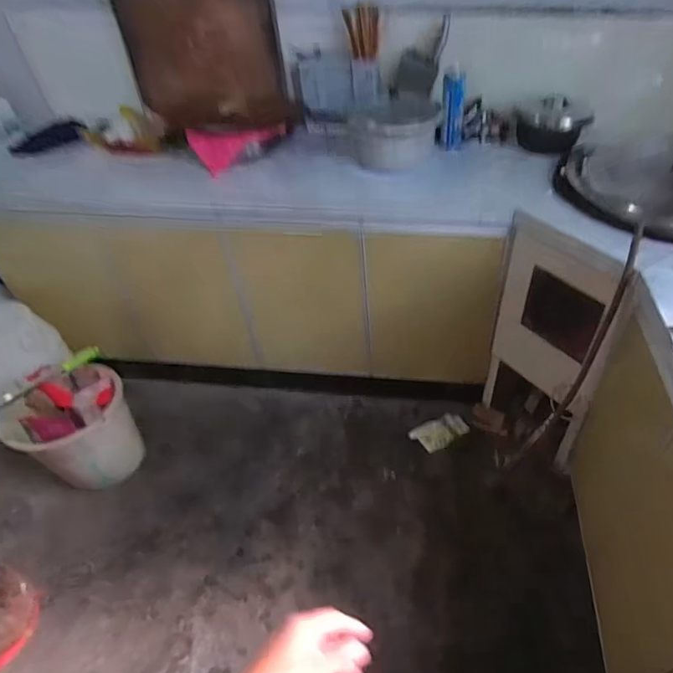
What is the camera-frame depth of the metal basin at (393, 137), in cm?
128.1
